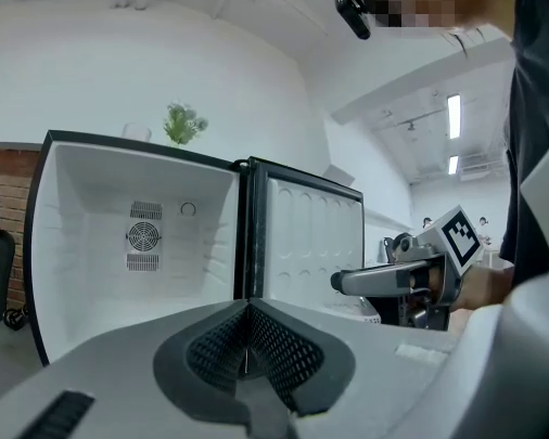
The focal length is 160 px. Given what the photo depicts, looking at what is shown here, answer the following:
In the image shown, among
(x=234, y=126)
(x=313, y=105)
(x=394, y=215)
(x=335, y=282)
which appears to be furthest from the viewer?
(x=394, y=215)

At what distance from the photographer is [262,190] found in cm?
31.6

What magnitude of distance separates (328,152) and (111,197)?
127.6 centimetres

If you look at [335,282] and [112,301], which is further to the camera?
[112,301]

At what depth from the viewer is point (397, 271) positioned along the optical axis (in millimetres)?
151

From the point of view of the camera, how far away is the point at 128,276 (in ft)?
1.107

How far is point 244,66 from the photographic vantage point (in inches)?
39.33

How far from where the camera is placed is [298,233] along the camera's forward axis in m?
0.370

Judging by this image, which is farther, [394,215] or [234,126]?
[394,215]

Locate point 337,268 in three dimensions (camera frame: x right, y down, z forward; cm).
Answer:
(17.8, 13.5, 44.2)

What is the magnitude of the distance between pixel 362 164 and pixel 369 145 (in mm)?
588

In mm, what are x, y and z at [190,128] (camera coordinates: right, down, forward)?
(-286, -321, 476)

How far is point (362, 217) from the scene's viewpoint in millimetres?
522

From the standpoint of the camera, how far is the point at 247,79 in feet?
3.290

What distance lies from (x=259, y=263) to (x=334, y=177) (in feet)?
3.891

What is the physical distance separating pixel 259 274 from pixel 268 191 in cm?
16.4

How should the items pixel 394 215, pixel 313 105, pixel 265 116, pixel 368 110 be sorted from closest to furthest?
pixel 265 116 < pixel 368 110 < pixel 313 105 < pixel 394 215

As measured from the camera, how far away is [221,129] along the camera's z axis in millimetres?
844

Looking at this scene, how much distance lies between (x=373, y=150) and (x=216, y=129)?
244.8 cm

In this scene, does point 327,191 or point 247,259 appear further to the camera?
point 327,191

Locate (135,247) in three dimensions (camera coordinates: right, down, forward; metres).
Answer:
(-0.383, 0.083, 0.355)

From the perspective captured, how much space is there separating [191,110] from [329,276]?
675 mm

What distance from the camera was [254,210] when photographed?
308 millimetres
